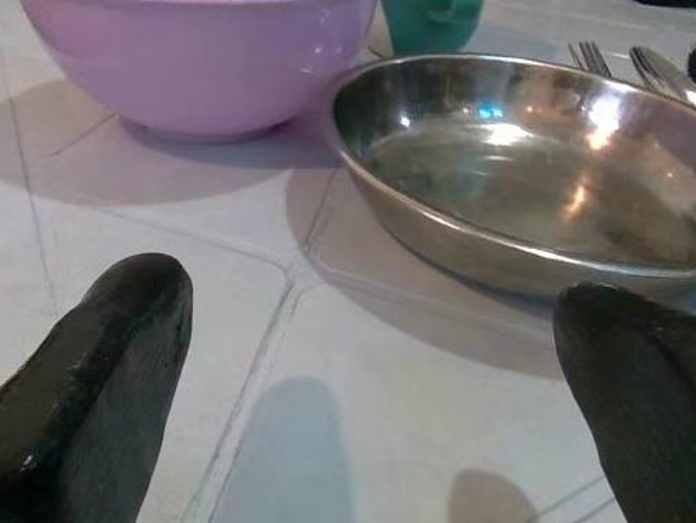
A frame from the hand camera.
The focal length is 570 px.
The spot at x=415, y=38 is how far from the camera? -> 30.9 cm
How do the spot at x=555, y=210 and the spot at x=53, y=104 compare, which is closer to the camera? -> The spot at x=555, y=210
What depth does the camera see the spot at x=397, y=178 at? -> 21.5 cm
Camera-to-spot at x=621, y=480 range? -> 8.1 cm
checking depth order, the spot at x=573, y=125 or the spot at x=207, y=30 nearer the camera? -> The spot at x=207, y=30
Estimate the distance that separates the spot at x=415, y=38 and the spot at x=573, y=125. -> 10.8 cm
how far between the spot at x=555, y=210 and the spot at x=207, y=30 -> 13.6 cm
